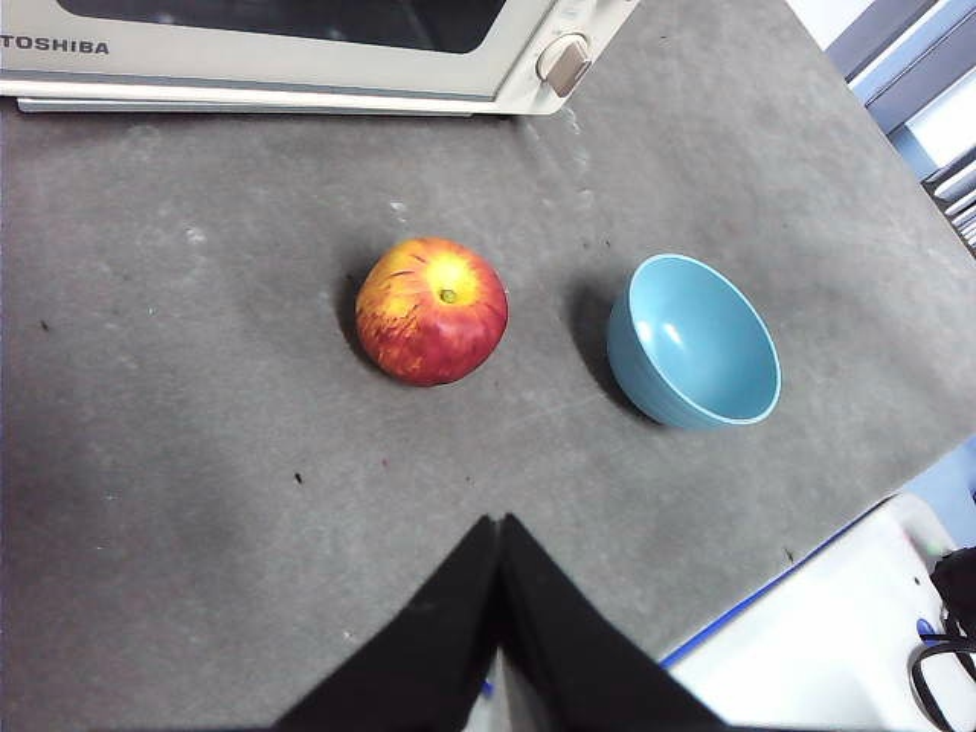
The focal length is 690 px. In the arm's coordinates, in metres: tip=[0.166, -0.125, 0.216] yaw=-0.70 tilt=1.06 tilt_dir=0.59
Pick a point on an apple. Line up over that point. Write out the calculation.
Apple: at (432, 305)
Spot straight below the gripper: (272, 725)
Offset right in the picture ~ 0.027 m
Offset up in the picture ~ 0.168 m
Picture right, in the arm's axes = (cos(yaw), sin(yaw)) = (cos(-0.70), sin(-0.70)) = (0.765, -0.644)
Picture up, in the arm's axes = (-sin(yaw), cos(yaw)) = (0.644, 0.765)
Move = offset right * picture right + offset up * picture up = 0.027 * (0.765, -0.644) + 0.168 * (0.644, 0.765) = (0.129, 0.111) m
Goal = tip + move = (0.166, -0.125) + (0.129, 0.111) = (0.295, -0.014) m
Length of the move = sqrt(0.129**2 + 0.111**2) = 0.170 m
Lined up already (within 0.02 m)? 0.170 >= 0.02, so no
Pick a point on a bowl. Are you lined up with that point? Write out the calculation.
Bowl: at (690, 346)
Spot straight below the gripper: (272, 725)
Offset right in the picture ~ 0.238 m
Offset up in the picture ~ 0.253 m
Picture right, in the arm's axes = (cos(yaw), sin(yaw)) = (cos(-0.70), sin(-0.70)) = (0.765, -0.644)
Picture up, in the arm's axes = (-sin(yaw), cos(yaw)) = (0.644, 0.765)
Move = offset right * picture right + offset up * picture up = 0.238 * (0.765, -0.644) + 0.253 * (0.644, 0.765) = (0.345, 0.040) m
Goal = tip + move = (0.166, -0.125) + (0.345, 0.040) = (0.511, -0.085) m
Length of the move = sqrt(0.345**2 + 0.040**2) = 0.347 m
Lined up (within 0.02 m)? 0.347 >= 0.02, so no
